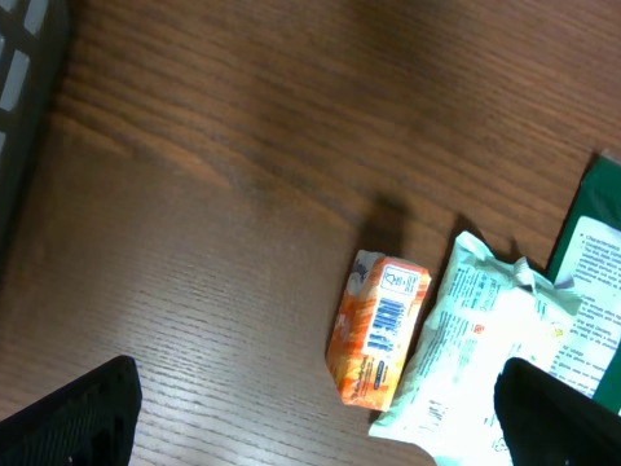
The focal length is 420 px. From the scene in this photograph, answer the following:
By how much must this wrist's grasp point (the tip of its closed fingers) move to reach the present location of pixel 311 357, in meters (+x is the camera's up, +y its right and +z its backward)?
(-0.042, 0.000, -0.158)

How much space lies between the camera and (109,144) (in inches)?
9.46

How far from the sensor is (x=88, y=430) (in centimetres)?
7.7

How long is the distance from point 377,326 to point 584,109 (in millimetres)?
201

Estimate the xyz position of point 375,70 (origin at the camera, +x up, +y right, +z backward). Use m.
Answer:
(0.098, 0.040, -0.253)

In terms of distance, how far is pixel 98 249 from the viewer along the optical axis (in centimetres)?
24.1

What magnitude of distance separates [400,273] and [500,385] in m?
0.109

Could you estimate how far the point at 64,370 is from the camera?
241 millimetres

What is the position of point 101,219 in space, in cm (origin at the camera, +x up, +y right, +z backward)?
(0.8, -12.0, -24.1)

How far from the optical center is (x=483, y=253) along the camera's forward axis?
249mm

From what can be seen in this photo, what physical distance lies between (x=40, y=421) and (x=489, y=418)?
0.236 m

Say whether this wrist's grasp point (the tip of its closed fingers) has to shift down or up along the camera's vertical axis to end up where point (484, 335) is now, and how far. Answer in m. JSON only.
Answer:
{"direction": "down", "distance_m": 0.024}

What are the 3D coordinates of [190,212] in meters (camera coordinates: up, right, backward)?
(0.012, -0.070, -0.245)

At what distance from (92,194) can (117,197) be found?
0.045 feet

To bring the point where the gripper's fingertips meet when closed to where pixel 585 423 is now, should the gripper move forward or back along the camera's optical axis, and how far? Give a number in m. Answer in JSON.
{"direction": "back", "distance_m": 0.031}

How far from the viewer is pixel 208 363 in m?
0.249

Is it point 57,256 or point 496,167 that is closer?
point 57,256

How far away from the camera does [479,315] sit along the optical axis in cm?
23.3

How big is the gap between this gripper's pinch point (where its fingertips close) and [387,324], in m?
0.115

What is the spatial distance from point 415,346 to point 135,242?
0.178 m

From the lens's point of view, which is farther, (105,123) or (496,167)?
(496,167)

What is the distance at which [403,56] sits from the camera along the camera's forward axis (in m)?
0.255

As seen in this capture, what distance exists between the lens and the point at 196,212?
0.246 m

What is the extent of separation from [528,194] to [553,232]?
1.15 inches
